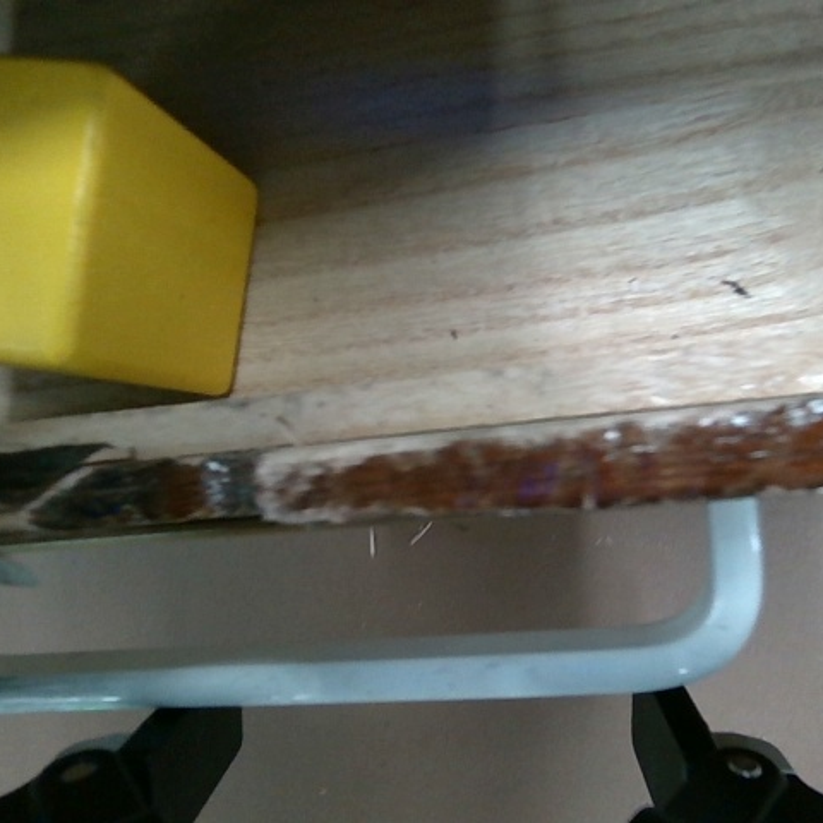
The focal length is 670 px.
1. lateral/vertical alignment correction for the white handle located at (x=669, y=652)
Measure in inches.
1.7 inches right, 1.0 inches up.
